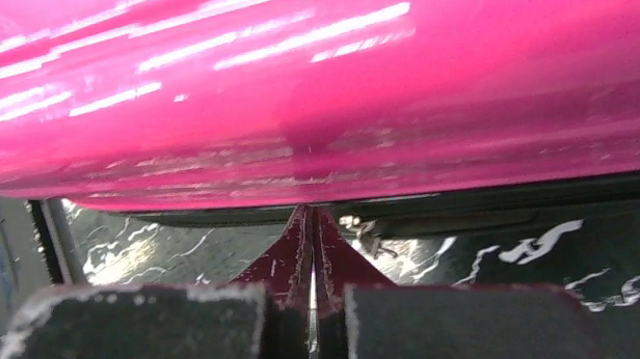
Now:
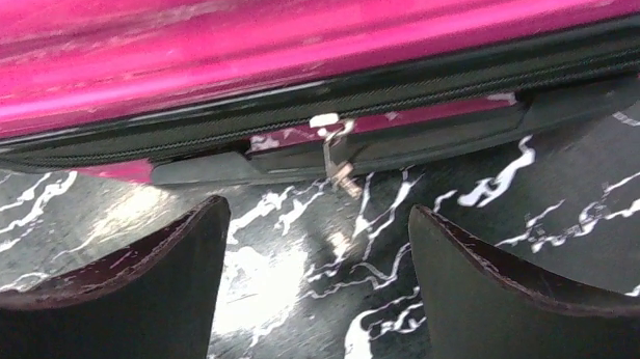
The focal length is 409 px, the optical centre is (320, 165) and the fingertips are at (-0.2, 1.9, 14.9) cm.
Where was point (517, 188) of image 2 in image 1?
[560, 251]
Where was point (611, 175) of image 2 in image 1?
out of view
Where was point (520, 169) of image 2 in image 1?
[564, 233]
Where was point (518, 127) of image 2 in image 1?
[534, 222]
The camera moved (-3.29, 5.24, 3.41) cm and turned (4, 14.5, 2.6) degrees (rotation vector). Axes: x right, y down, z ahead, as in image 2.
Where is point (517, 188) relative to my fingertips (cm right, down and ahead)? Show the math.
In image 1: (560, 251)
Lens distortion: small
Without the rotation = (560, 251) rotated by (-4, -14.5, -2.6) degrees = (443, 263)
Parallax in y = 263 - 188 = 75 px
Pixels from centre = 263 - 165 = 98 px
Depth = (focal length * move down - pixels from centre * move ahead) / parallax = (409 * 5.24 - 98 * 3.41) / 75 = (2143.16 - 334.18) / 75 = 1808.98 / 75 = 24.1 cm
Right of the camera: about 11.8 cm
Down from the camera: about 1.4 cm
Offset = (right, down, depth) - fingertips = (11.8, 1.4, 24.1) - (-0.2, 1.9, 14.9) = (12.0, -0.5, 9.2) cm
If I closed now, would that point be between the fingertips? no
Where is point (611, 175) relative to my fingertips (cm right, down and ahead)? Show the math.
In image 1: out of view, so can't triangulate
Estimated depth: about 23.4 cm
Right of the camera: about 16.9 cm
Down from the camera: about 0.6 cm
Offset = (right, down, depth) - fingertips = (16.9, 0.6, 23.4) - (-0.2, 1.9, 14.9) = (17.1, -1.3, 8.5) cm
If I closed now, would that point be between the fingertips? no
